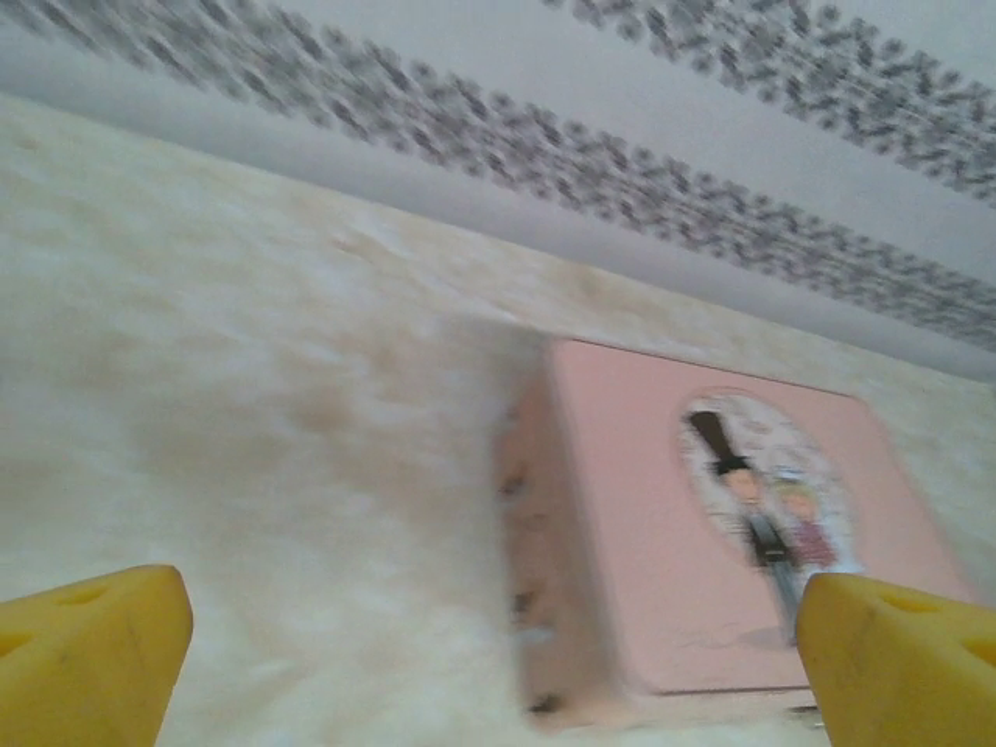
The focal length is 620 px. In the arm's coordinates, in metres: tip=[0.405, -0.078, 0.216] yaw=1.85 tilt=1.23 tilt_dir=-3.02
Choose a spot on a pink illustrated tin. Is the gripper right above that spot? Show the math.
Pink illustrated tin: pixel (716, 529)
Where the gripper would land: below the picture
Error right in the picture ≈ 0.163 m
Error up in the picture ≈ 0.103 m
Picture right, in the arm's axes = (cos(yaw), sin(yaw)) = (cos(1.85), sin(1.85)) = (-0.276, 0.961)
Picture up, in the arm's axes = (-sin(yaw), cos(yaw)) = (-0.961, -0.276)
Move = error right × picture right + error up × picture up = 0.163 × (-0.276, 0.961) + 0.103 × (-0.961, -0.276) = (-0.144, 0.128) m
Goal = tip + move = (0.405, -0.078) + (-0.144, 0.128) = (0.261, 0.050) m
Length of the move = √((-0.144)² + 0.128²) = 0.193 m
Lined up (within 0.02 m)? 0.193 ≥ 0.02, so no
